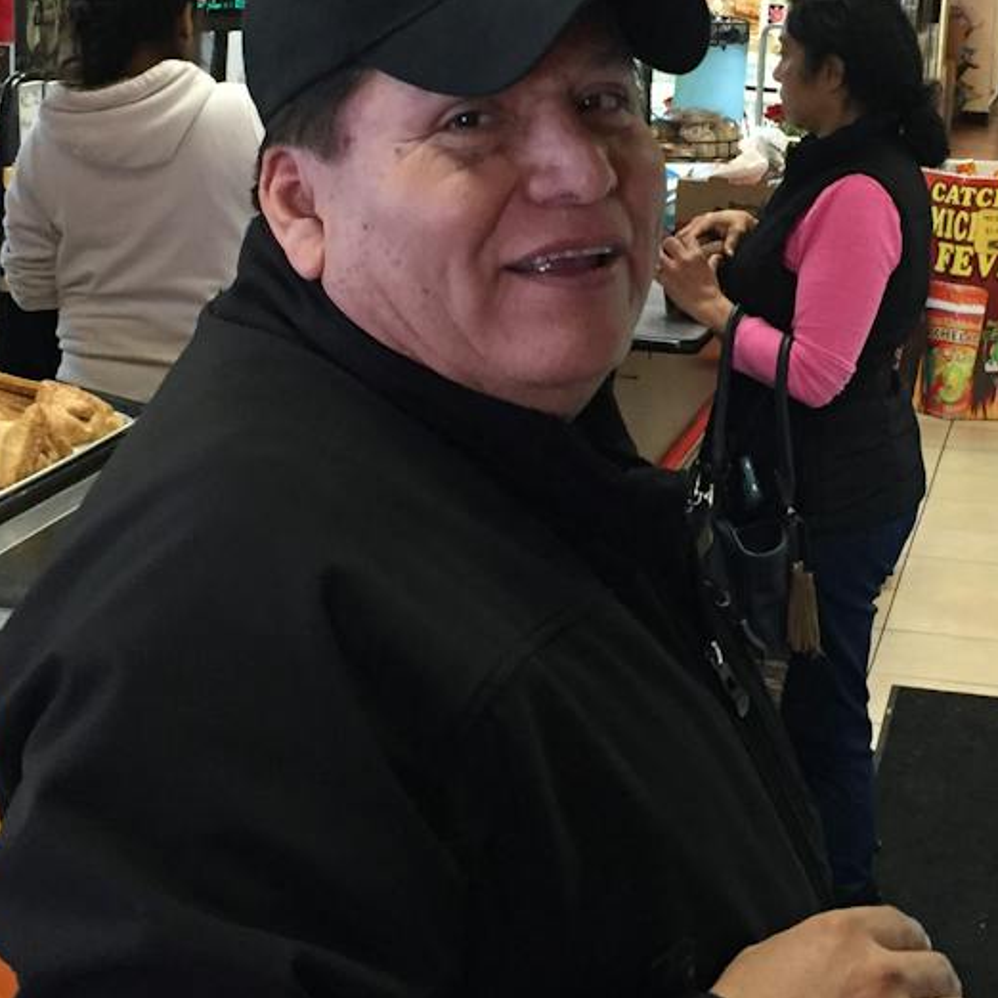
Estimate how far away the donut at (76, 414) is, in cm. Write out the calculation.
Opposite edges: (54, 447), (128, 416)
Real size: about 12.7 cm
Size in pixels = sqrt((128 - 54)^2 + (447 - 416)^2) = 80 px
Focal length: about 2000 px
Depth = focal length * real size / size in pixels = 2000 * 12.7 / 80 = 317.5 cm
